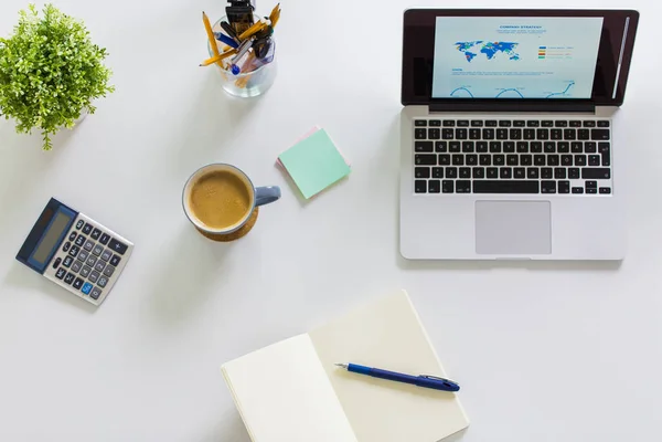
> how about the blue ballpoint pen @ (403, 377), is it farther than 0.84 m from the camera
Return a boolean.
True
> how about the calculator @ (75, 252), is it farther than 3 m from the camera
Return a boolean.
False
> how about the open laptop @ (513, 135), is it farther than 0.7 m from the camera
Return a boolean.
True
